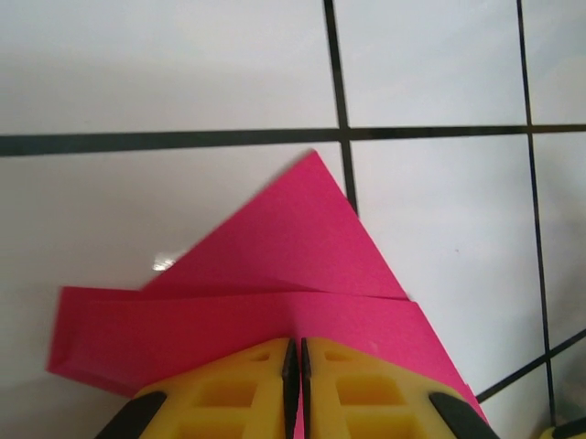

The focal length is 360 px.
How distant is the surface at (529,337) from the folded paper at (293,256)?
About 121 mm.

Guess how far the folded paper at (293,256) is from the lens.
Its depth is about 95 mm.

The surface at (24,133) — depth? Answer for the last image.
68 mm, roughly.

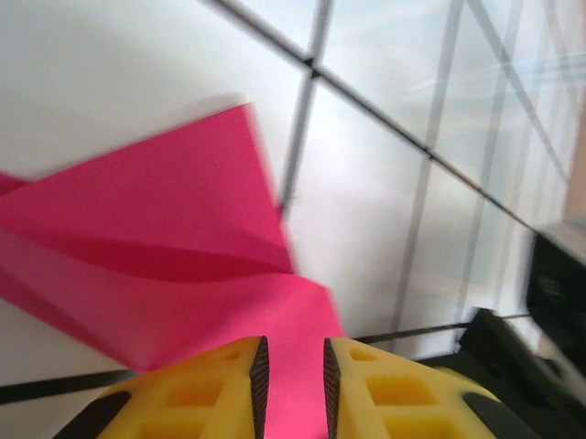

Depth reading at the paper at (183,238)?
That's 96 mm.

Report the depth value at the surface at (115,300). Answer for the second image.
That's 86 mm.

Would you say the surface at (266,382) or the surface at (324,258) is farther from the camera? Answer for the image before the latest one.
Probably the surface at (324,258).

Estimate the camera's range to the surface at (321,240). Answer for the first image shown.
100 mm or so.

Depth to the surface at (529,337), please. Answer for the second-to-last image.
Approximately 151 mm.

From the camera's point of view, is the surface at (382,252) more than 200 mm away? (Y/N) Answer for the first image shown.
N

